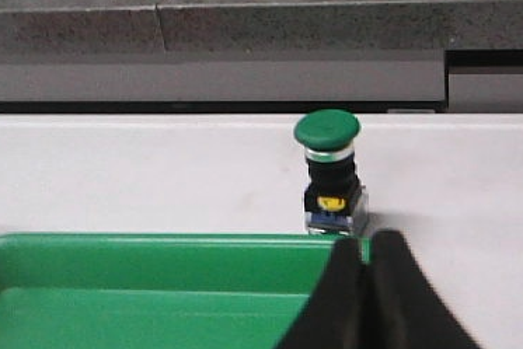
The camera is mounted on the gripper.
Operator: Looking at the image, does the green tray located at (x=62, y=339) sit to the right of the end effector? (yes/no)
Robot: No
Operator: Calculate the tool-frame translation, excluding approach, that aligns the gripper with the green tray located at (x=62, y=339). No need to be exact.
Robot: 16 centimetres left; 18 centimetres down
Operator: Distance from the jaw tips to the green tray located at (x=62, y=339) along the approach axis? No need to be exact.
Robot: 20 centimetres
